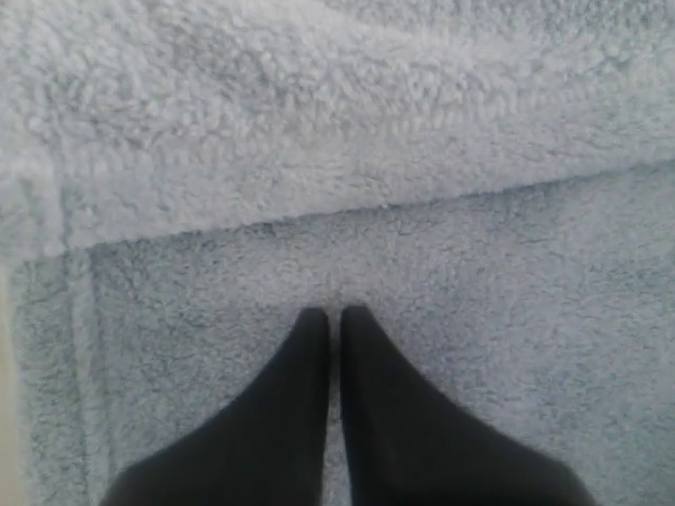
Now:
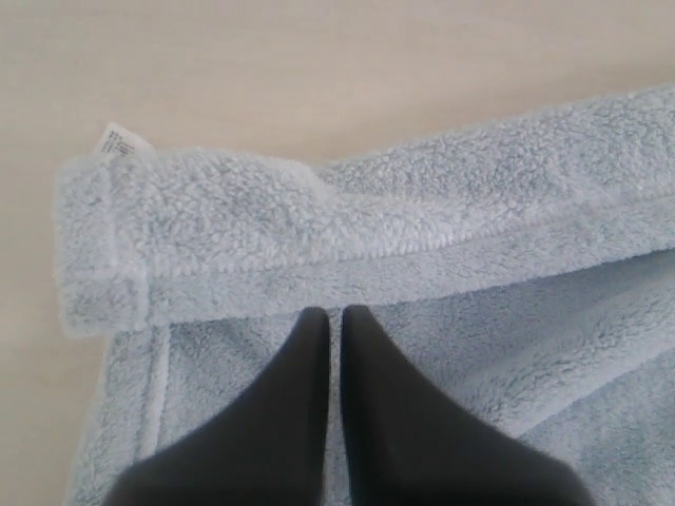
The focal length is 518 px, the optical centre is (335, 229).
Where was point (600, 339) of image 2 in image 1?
out of view
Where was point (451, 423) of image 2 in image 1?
on the gripper
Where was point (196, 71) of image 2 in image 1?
out of view
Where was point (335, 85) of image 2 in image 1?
out of view
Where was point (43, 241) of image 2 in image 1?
out of view
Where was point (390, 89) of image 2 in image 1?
out of view
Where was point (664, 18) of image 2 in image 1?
out of view
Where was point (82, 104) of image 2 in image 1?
out of view
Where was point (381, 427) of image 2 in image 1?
on the gripper
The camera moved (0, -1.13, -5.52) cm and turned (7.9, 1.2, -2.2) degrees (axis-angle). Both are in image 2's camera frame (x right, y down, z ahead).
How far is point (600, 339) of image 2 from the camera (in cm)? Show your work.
Same point in image 1: out of view, so can't triangulate
Estimated depth ~ 17.9 cm
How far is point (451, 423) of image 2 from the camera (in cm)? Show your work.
Same point in image 1: it moves with the camera, so can't triangulate
Estimated depth ~ 7.0 cm
